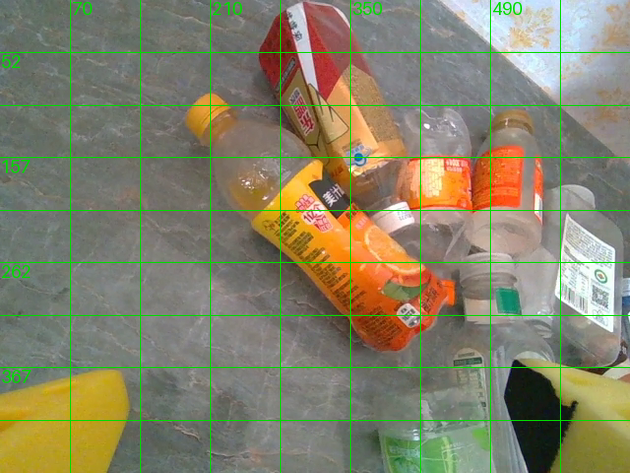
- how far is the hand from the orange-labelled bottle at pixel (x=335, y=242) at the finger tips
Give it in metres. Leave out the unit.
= 0.144
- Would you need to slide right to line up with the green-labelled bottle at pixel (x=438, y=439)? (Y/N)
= Y
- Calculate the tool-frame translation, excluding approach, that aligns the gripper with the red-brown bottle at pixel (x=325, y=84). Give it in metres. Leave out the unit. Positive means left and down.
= (-0.006, -0.051)
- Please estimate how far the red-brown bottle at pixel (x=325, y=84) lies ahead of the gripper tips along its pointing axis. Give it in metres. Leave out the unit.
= 0.220
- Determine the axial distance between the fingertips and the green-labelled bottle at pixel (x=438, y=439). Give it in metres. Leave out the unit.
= 0.075
